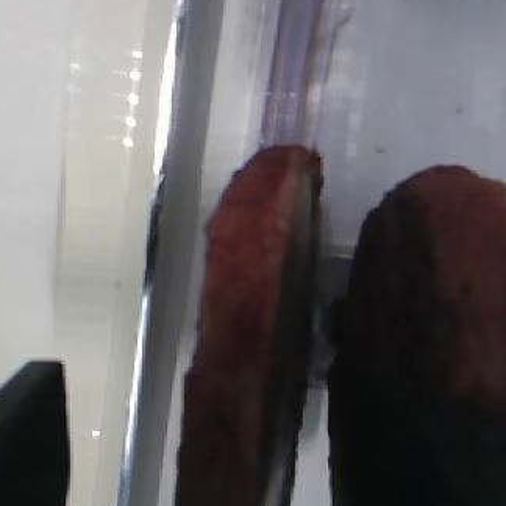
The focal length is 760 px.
- Which one, up or down in the camera frame, makes the tool point straight at the meat patty at (245, 380)?
- In the wrist camera image, pointing straight at the meat patty at (245, 380) requires the gripper to move up.
- Could you tell me how far to the left or right the meat patty at (245, 380) is from the fingers in metres?
- The side offset from the fingertips to the meat patty at (245, 380) works out to 0.005 m right.
- please estimate depth for the meat patty at (245, 380)
(Unit: metres)
- The distance from the camera to the meat patty at (245, 380) is 0.108 m.
